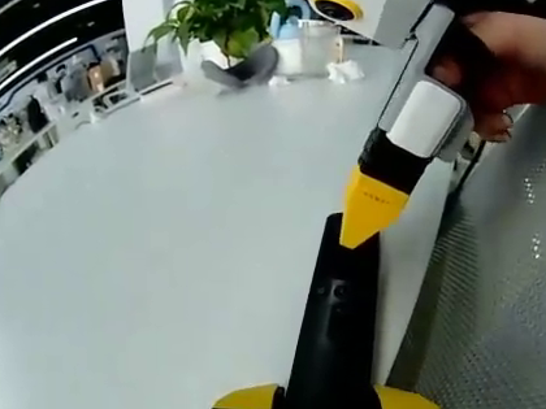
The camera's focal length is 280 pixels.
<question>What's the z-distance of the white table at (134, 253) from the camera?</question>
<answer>212 mm</answer>
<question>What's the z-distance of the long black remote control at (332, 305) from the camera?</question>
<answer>129 mm</answer>
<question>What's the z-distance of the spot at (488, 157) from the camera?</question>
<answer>173 mm</answer>
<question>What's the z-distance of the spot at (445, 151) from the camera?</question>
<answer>107 mm</answer>
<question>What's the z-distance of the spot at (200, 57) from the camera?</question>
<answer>639 mm</answer>
